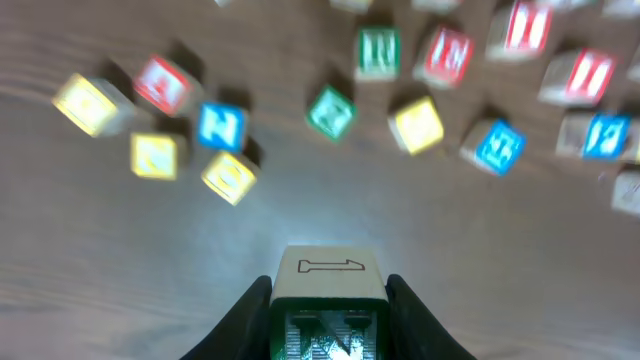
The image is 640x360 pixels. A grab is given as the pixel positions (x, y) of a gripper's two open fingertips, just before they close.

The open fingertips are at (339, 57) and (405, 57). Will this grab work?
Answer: Yes

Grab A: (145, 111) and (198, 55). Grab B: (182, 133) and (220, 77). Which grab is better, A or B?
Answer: A

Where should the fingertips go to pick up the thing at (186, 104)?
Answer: [[154, 113], [199, 63]]

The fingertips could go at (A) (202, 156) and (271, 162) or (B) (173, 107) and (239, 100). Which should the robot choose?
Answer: A

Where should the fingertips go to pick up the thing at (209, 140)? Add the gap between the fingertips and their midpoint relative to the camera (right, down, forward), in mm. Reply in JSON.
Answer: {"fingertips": [[199, 155], [263, 147]], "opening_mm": 53, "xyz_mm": [-74, -24, 266]}

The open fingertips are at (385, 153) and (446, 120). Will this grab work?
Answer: Yes

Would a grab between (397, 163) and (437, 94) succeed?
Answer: Yes

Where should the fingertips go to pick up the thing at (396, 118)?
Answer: [[381, 140], [438, 109]]

